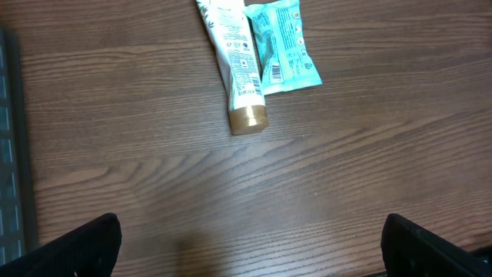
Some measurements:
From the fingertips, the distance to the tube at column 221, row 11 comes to 31 cm.
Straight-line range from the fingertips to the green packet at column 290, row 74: 28 cm.
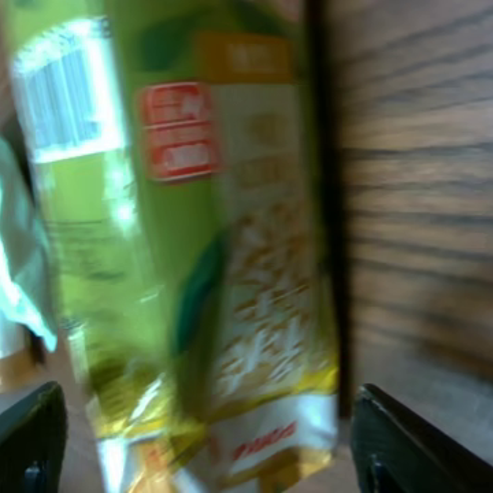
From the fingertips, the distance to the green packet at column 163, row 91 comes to 6 cm.
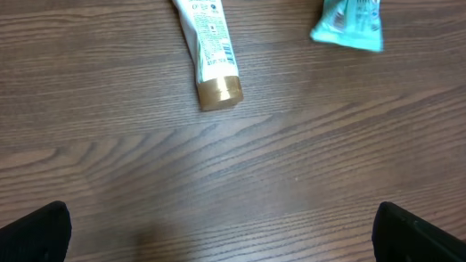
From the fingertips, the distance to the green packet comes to 34 cm.
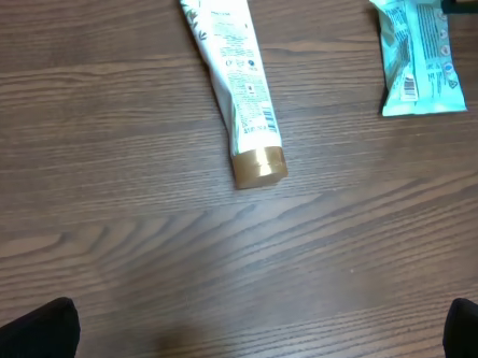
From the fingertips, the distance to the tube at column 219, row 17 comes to 31 cm.
